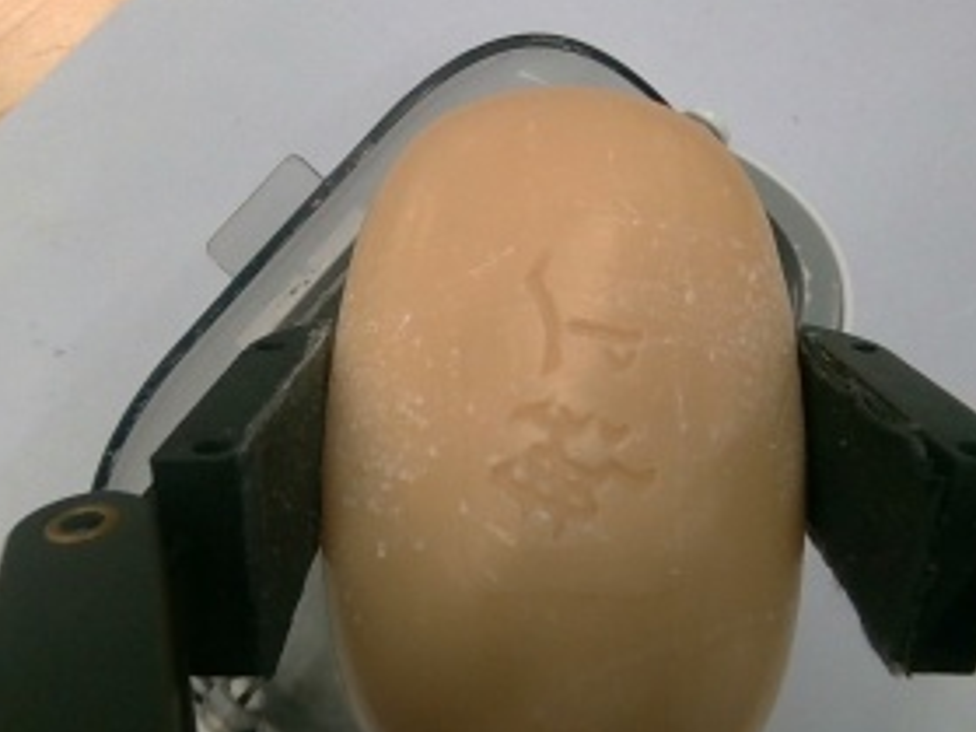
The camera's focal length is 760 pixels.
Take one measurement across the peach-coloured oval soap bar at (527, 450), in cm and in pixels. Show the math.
Physical span ~ 5.4 cm
Opposite edges: (327, 450), (799, 450)
Span in the image = 799 - 327 = 472 px
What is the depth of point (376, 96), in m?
0.188
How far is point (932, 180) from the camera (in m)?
0.183
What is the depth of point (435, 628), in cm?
7.6
